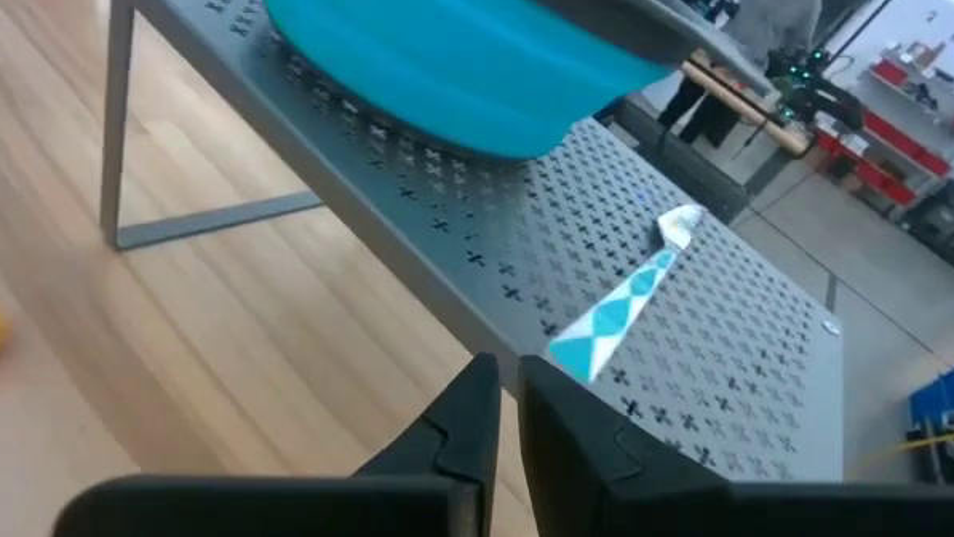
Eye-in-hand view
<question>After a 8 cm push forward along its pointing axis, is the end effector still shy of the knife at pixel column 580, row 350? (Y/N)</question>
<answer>N</answer>
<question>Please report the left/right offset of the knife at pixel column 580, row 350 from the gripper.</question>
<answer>Just about 21 mm to the right.</answer>
